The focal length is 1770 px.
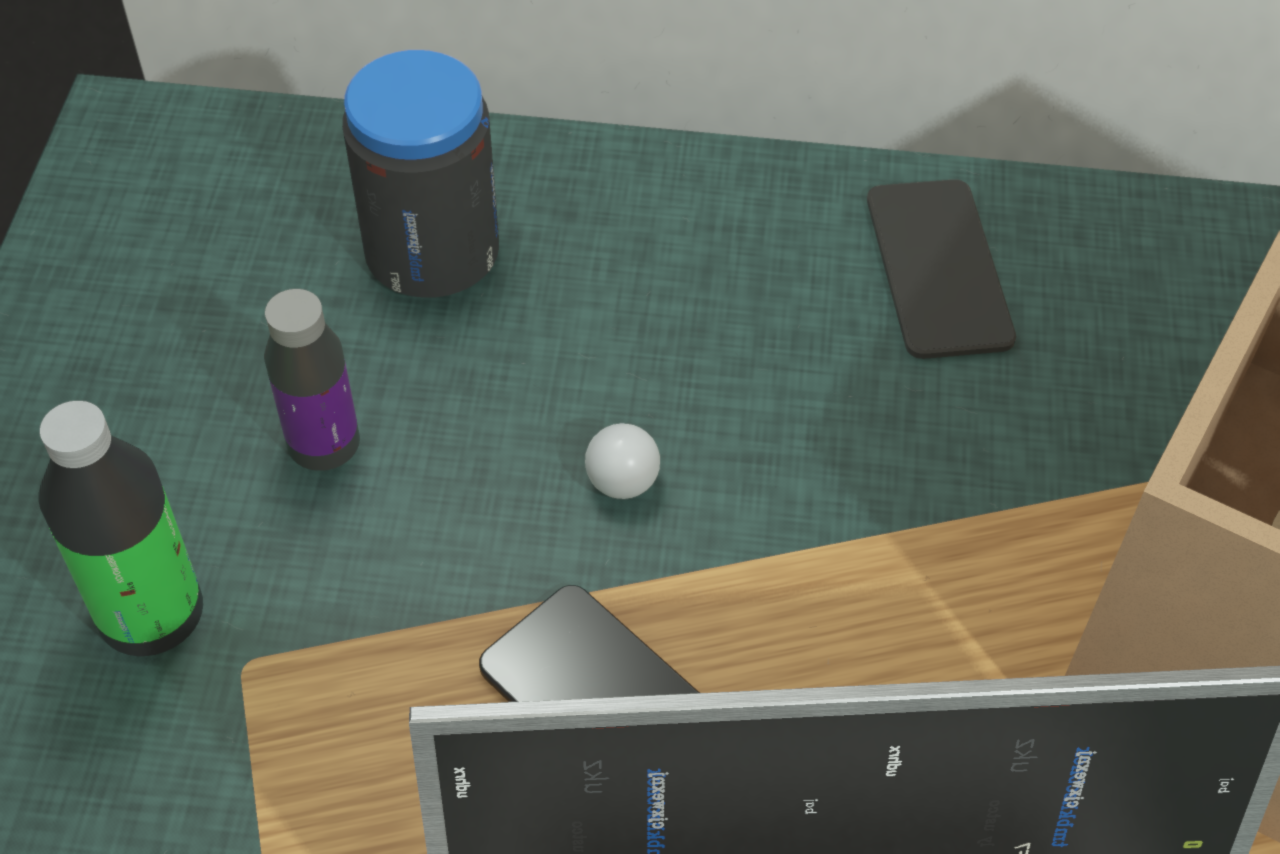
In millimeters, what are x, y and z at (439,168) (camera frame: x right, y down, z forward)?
(-115, -148, 1016)

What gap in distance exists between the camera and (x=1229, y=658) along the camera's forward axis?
0.82 metres

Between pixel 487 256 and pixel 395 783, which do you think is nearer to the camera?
pixel 395 783

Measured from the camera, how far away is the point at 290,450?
40.52 inches

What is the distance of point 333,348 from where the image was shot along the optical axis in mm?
969

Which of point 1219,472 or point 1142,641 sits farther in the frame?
point 1219,472

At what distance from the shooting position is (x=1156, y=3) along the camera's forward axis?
3.980 ft

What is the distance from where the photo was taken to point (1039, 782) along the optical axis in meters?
0.74

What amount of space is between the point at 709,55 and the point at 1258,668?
724 millimetres

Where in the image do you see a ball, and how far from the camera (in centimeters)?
(622, 461), 99.1 centimeters

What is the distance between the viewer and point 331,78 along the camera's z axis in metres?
1.36

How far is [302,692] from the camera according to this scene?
948mm

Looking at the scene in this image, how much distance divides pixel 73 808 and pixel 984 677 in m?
0.48

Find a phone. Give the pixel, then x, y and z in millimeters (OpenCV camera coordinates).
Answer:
(940,269), at (189, -99, 1118)

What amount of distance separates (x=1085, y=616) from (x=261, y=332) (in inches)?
20.41

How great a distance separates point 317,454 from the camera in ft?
3.34

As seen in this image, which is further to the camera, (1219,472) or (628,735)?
(1219,472)

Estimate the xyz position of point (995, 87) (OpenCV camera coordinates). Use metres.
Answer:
(0.259, -0.247, 1.291)

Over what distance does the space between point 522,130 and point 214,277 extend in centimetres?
23.1
